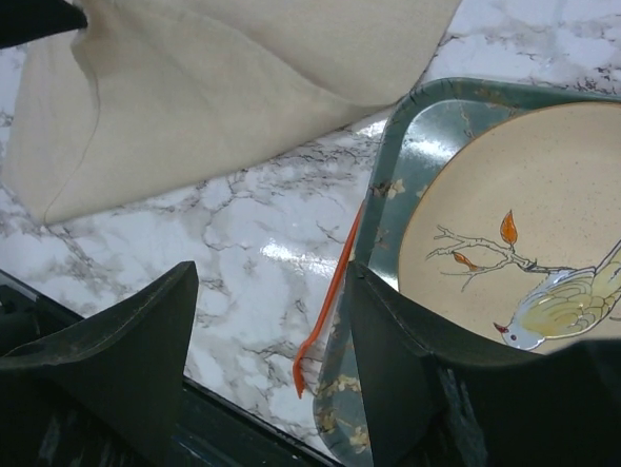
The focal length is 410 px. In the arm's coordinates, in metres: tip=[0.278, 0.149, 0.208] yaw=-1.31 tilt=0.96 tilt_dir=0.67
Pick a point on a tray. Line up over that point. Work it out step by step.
Tray: at (439, 118)
Where the gripper would land: (402, 237)
Offset right in the picture ≈ 0.028 m
Offset up in the picture ≈ 0.085 m
Picture right, in the arm's axes = (cos(yaw), sin(yaw)) = (cos(-1.31), sin(-1.31)) = (0.258, -0.966)
Picture up, in the arm's axes = (-sin(yaw), cos(yaw)) = (0.966, 0.258)
Move = offset right × picture right + offset up × picture up = 0.028 × (0.258, -0.966) + 0.085 × (0.966, 0.258) = (0.089, -0.005) m
Target = tip + move = (0.278, 0.149) + (0.089, -0.005) = (0.367, 0.144) m
Distance to move = √(0.089² + (-0.005)²) = 0.089 m
Lined up before the move (within 0.02 m)? 0.089 ≥ 0.02, so no
